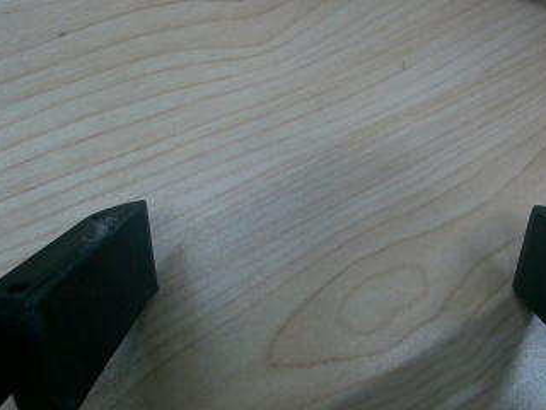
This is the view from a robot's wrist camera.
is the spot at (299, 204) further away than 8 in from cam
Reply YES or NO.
NO
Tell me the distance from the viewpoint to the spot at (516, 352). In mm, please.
85 mm
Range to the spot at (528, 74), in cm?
12.0 cm
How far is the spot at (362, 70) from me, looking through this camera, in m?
0.125 m
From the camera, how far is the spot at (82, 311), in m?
0.065 m
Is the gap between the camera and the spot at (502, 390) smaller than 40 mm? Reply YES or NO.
NO
